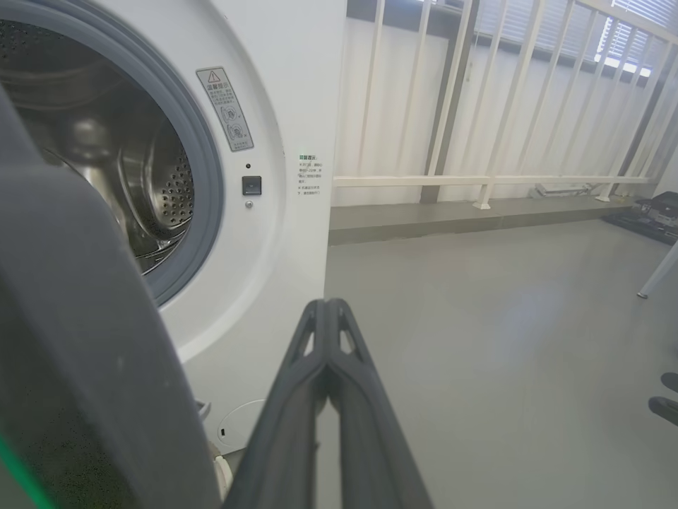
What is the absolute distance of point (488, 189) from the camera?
1675mm

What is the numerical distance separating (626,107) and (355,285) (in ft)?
5.718

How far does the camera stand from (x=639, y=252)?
61.32 inches

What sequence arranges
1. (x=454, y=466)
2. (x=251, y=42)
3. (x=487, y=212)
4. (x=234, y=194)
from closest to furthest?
(x=251, y=42) → (x=234, y=194) → (x=454, y=466) → (x=487, y=212)

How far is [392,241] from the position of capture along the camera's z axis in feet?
4.744

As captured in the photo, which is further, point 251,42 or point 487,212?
point 487,212

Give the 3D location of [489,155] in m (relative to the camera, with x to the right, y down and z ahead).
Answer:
(0.678, -0.447, 1.601)

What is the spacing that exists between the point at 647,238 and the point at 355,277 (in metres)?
1.619

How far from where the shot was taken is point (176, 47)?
30.1 centimetres

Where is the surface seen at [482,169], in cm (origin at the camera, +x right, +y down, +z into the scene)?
(66.0, -39.2, 162.9)

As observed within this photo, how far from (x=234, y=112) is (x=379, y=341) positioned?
664 millimetres

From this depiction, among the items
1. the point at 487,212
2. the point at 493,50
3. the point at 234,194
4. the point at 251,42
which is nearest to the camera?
the point at 251,42

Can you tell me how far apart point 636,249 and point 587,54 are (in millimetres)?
896

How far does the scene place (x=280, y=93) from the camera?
1.143ft

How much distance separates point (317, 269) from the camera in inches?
18.32

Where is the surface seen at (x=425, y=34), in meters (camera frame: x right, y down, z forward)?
(0.304, -0.778, 1.225)

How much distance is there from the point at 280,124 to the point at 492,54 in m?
1.286

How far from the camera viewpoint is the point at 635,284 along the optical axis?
1282 mm

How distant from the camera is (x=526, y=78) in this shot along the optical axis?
142.8 cm

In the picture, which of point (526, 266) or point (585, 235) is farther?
point (585, 235)

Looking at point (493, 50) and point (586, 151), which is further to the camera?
point (586, 151)

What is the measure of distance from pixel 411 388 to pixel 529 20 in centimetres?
136.8

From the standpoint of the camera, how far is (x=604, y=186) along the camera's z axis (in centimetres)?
199.9
